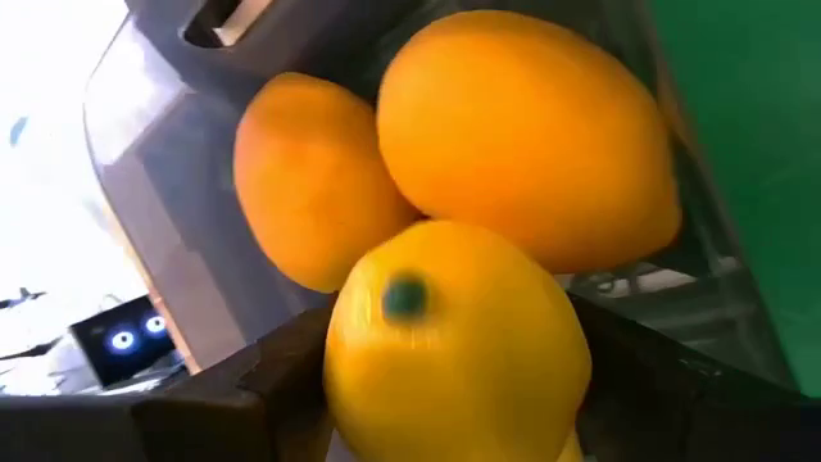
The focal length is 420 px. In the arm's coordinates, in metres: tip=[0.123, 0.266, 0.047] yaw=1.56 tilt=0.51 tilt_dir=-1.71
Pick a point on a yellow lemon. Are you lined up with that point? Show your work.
Yellow lemon: at (456, 342)
Going straight down, the gripper lands at: (452, 307)
Error right in the picture: about 0.018 m
Error up in the picture: about 0.014 m, ignoring height (the point only appears below the landing spot because of the viewpoint)
Picture right, in the arm's axes = (cos(yaw), sin(yaw)) = (cos(1.56), sin(1.56)) = (0.011, 1.000)
Picture up, in the arm's axes = (-sin(yaw), cos(yaw)) = (-1.000, 0.011)
Move = error right * picture right + error up * picture up = 0.018 * (0.011, 1.000) + 0.014 * (-1.000, 0.011) = (-0.014, 0.018) m
New position = tip + move = (0.123, 0.266) + (-0.014, 0.018) = (0.109, 0.284) m
Distance to move = sqrt((-0.014)^2 + 0.018^2) = 0.023 m
Lined up (within 0.02 m)? 0.023 >= 0.02, so no
